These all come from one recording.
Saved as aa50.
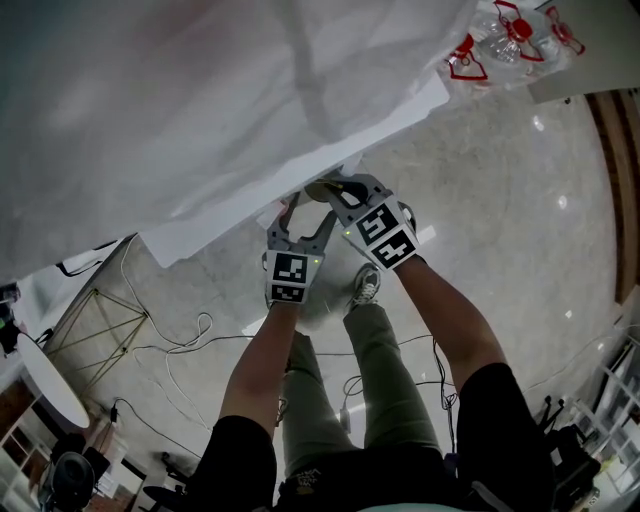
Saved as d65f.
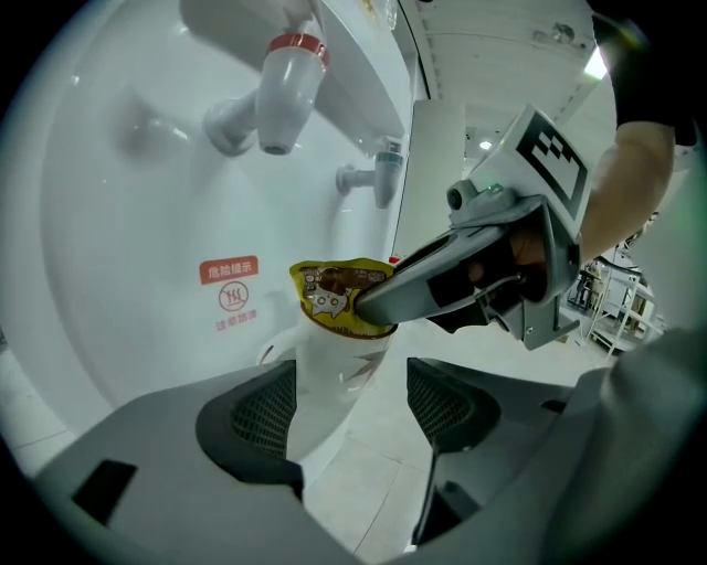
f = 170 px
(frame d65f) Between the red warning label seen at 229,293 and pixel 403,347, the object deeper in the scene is pixel 403,347.
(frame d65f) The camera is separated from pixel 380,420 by 21.6 inches.
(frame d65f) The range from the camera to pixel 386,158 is 4.7 inches.
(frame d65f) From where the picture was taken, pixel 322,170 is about 5.1 inches away.
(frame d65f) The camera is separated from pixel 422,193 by 46.5 inches.
